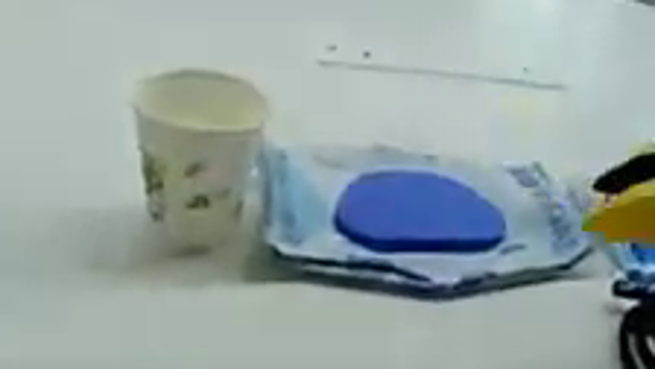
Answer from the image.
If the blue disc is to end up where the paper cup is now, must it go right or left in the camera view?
left
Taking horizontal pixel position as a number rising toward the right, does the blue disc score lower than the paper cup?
no
